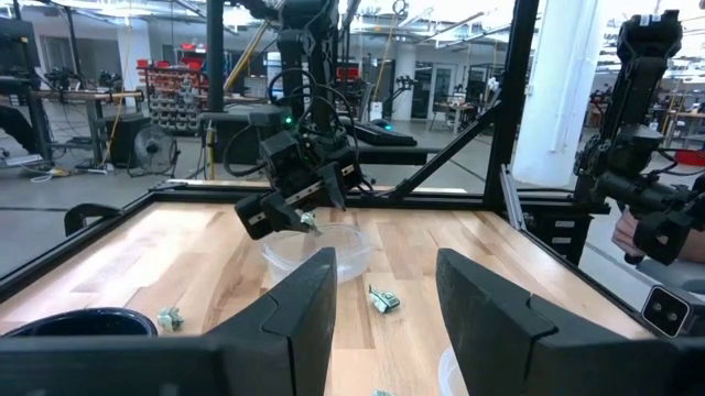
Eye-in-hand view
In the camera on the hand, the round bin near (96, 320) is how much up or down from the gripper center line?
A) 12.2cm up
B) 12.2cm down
B) 12.2cm down
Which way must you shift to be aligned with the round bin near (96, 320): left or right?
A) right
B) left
B) left
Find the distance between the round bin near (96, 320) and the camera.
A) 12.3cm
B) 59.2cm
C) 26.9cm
C) 26.9cm
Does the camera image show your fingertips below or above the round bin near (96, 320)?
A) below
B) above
B) above
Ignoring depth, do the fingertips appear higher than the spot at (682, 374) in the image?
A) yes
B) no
A) yes
